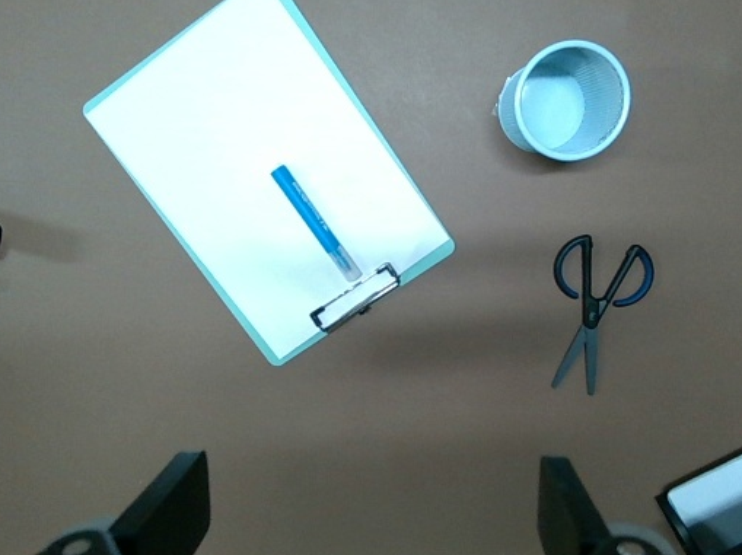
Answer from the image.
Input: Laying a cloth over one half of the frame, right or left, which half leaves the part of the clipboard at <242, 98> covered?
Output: left
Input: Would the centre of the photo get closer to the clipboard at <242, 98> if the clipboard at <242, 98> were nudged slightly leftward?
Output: no
